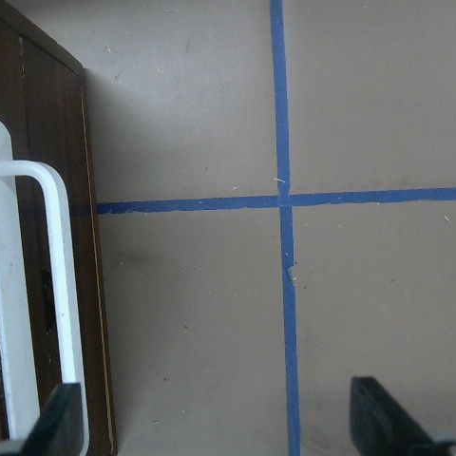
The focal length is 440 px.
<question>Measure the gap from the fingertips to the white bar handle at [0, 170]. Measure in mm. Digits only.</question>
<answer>140</answer>
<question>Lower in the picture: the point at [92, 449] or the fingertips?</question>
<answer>the point at [92, 449]</answer>
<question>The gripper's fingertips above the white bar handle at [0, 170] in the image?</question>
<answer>no</answer>
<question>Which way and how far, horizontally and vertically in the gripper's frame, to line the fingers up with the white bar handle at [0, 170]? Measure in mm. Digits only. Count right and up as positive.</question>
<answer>-99, 80</answer>
